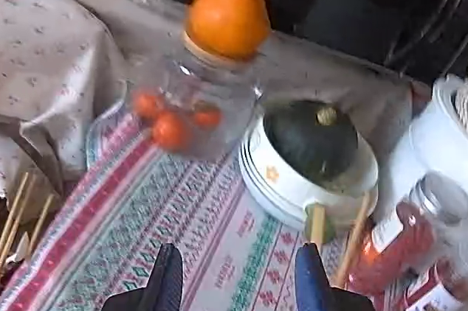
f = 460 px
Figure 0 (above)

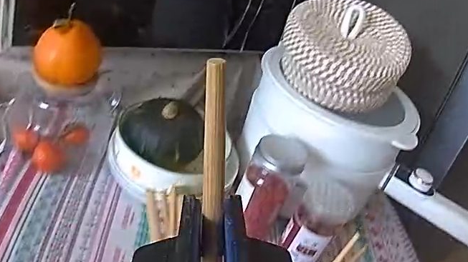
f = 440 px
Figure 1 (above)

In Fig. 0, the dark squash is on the right.
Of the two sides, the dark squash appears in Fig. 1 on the left.
